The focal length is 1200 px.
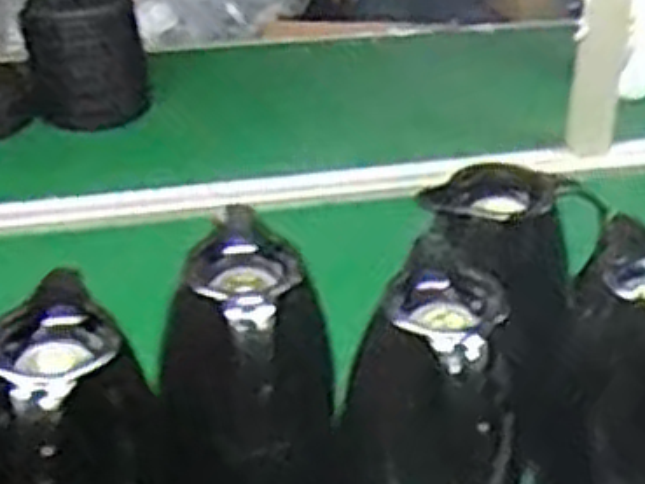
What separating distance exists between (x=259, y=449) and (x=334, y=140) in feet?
2.56

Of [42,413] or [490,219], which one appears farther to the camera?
[490,219]

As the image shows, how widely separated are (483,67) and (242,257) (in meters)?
0.80

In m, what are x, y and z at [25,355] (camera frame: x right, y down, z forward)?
(-0.177, 0.067, 0.738)

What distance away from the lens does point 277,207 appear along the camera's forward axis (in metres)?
1.23

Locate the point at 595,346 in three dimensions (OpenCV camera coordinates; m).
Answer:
(0.184, 0.071, 0.807)

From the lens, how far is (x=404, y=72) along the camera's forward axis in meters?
1.52

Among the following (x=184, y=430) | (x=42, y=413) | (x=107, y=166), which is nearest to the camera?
(x=42, y=413)

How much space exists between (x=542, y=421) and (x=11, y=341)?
1.175ft

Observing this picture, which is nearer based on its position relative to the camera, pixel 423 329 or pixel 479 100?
pixel 423 329

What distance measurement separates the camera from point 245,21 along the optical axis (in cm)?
175.6

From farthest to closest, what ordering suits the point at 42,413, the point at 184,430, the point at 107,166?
the point at 107,166 → the point at 184,430 → the point at 42,413

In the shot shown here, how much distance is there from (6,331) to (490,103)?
0.93 meters

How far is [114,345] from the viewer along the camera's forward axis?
725 millimetres

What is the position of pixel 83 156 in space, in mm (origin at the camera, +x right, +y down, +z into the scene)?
(-272, -98, 1379)

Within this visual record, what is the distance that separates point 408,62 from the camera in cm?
152.3

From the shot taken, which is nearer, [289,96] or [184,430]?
[184,430]

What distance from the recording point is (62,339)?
0.75 meters

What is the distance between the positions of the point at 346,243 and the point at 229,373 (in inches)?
21.72

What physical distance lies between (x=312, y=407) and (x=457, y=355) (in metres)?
0.12

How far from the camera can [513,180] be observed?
912 millimetres

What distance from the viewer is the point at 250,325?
29.48 inches

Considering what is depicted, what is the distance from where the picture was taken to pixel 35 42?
1.30 m
